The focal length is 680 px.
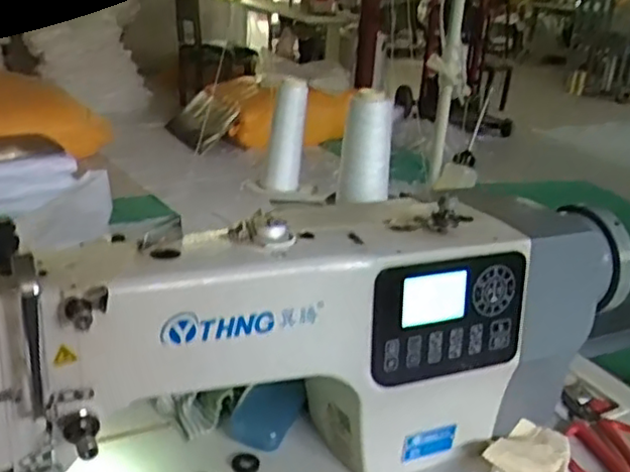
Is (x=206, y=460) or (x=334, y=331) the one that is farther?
(x=206, y=460)

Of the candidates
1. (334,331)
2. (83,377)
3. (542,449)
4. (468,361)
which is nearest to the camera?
(83,377)

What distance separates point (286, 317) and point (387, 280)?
85 millimetres

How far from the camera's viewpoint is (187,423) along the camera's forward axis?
0.676 meters

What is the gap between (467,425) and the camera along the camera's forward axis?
65.3 cm

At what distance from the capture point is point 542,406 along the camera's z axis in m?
0.738

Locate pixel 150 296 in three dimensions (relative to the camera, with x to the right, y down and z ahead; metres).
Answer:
(-0.111, 0.041, 0.461)

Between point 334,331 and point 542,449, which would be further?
point 542,449

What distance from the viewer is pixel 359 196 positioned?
1.010m

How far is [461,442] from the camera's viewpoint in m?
0.661

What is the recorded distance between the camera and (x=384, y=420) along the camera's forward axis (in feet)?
1.937

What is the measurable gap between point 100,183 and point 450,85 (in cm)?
158.3

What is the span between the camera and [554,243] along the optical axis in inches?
27.21

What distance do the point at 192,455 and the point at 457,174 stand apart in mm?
538

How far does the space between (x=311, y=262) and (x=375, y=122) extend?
49.3cm

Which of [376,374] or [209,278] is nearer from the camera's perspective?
[209,278]

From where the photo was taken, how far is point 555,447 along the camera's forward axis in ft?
2.193

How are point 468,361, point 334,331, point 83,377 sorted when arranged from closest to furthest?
1. point 83,377
2. point 334,331
3. point 468,361

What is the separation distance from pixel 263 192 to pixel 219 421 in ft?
1.539

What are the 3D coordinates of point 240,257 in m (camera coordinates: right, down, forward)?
(-0.056, 0.016, 0.510)

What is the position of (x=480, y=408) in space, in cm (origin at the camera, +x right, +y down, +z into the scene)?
(15.7, 16.4, 64.6)

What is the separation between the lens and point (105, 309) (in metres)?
0.440

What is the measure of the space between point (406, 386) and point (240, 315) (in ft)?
0.568
